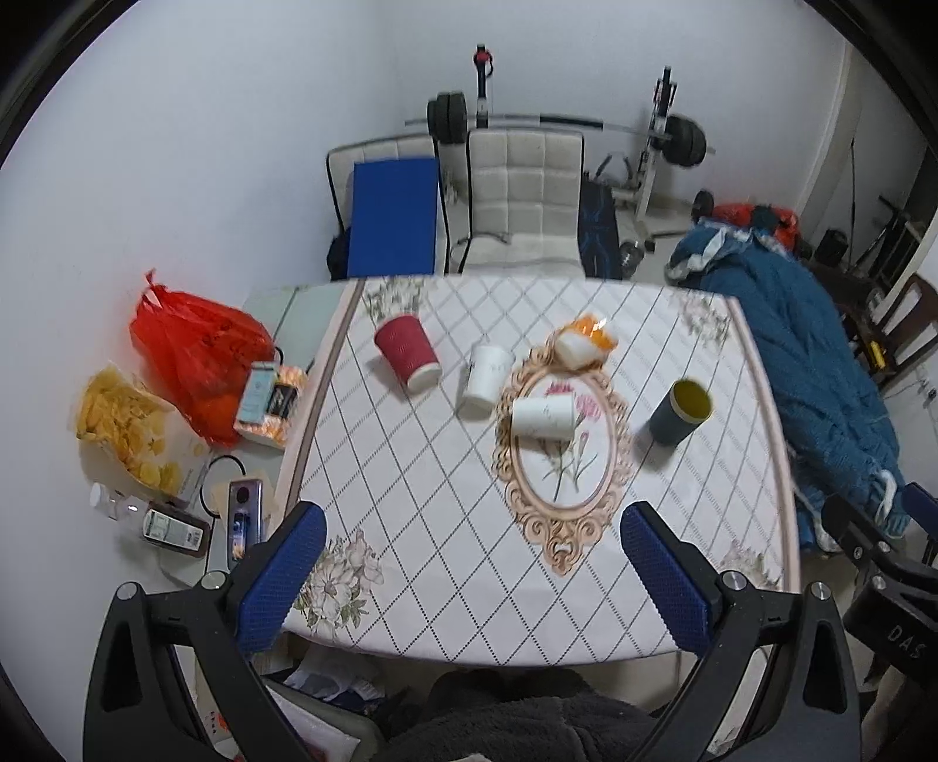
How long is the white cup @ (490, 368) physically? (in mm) 95 millimetres.
